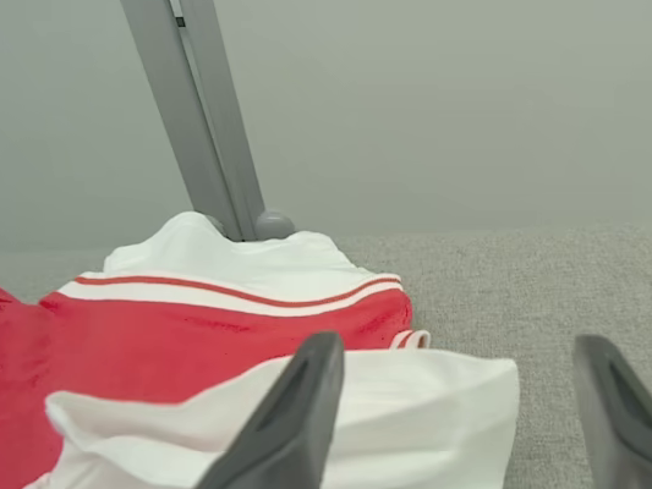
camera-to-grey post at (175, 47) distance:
59 cm
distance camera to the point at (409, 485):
18 cm
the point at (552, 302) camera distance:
26 cm
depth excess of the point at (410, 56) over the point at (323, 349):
45 cm
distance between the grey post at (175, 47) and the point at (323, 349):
54 cm
